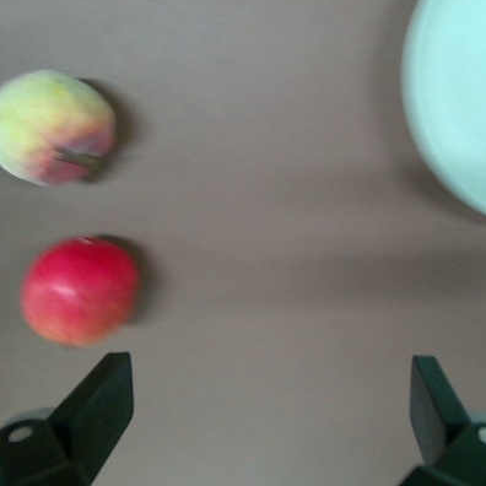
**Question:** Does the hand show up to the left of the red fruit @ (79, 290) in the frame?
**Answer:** no

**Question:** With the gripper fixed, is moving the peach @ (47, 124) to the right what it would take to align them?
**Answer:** yes

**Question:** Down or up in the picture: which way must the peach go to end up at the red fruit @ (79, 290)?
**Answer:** down

